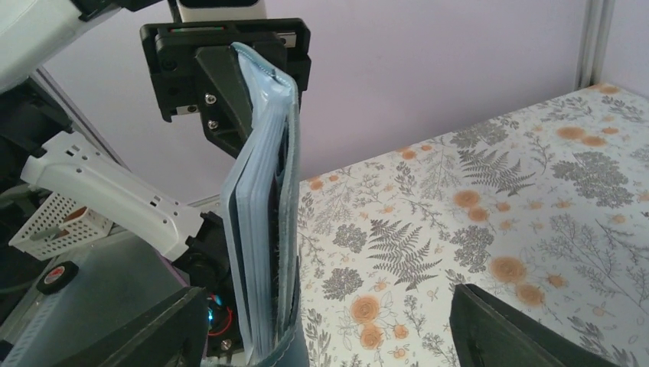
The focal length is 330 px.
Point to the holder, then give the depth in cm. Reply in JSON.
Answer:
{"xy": [264, 252], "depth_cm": 8.8}

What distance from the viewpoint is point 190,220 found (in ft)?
1.433

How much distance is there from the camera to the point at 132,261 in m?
0.705

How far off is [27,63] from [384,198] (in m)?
0.510

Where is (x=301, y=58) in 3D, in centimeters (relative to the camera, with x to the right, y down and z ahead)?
(-1.7, -8.7, 22.2)

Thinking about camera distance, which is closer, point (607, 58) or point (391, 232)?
point (391, 232)

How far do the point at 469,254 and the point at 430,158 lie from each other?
244 millimetres

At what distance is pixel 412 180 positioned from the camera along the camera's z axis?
2.039ft

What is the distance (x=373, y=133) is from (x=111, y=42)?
20.80 inches

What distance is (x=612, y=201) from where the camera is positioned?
1.494ft

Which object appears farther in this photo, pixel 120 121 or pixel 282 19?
pixel 120 121

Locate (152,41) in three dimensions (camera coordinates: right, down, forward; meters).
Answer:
(-0.098, -0.082, 0.185)

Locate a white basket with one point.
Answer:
(53,222)

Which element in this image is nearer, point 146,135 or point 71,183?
point 71,183

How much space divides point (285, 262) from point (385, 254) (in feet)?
1.451

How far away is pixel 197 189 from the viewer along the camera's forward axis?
78.4cm

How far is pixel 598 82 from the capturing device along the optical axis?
0.680 metres

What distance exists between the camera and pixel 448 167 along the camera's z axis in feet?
2.032

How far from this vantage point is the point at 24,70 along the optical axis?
306mm
